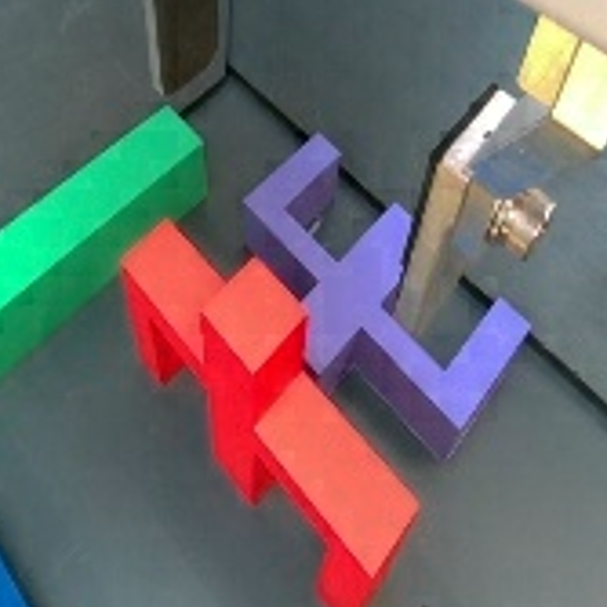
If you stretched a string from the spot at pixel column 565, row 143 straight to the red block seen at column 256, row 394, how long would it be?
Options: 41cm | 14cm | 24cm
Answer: 14cm
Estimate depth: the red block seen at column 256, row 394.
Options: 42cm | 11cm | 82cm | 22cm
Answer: 22cm
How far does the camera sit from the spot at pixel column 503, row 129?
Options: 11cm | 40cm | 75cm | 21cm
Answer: 11cm
